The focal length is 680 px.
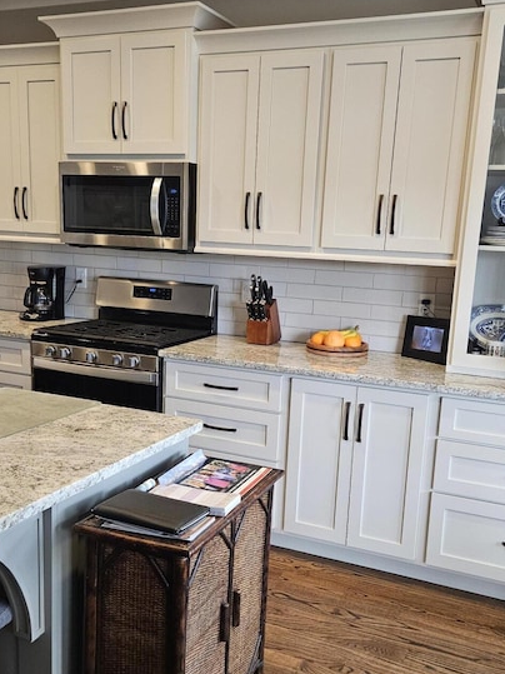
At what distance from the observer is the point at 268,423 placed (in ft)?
10.1

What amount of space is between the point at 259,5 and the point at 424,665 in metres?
3.15

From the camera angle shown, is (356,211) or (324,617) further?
(356,211)

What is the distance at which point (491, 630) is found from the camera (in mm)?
2594

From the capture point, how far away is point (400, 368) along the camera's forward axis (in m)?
3.05

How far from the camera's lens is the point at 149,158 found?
3.49 m

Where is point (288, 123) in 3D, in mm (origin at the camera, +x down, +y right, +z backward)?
(-994, 167, -3229)

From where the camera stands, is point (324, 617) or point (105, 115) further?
point (105, 115)

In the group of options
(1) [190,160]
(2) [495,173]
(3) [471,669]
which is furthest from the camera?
(1) [190,160]

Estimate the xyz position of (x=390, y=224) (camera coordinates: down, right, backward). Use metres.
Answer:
(-0.50, 0.62, -3.08)

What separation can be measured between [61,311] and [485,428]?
2609 mm

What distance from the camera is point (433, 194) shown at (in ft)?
9.84

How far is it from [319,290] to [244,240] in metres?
0.49

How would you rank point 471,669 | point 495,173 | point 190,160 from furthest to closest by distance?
point 190,160, point 495,173, point 471,669

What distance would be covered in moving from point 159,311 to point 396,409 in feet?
5.32

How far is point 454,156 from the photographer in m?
2.95

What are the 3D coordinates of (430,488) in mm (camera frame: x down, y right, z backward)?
(640, 753, -2822)

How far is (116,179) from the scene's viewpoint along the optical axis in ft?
11.7

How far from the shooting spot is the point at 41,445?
1.67 meters

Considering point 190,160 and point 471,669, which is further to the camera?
point 190,160

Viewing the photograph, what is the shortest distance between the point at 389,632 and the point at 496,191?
1847mm

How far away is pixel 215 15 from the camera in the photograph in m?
3.43

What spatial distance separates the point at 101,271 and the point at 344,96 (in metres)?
1.80
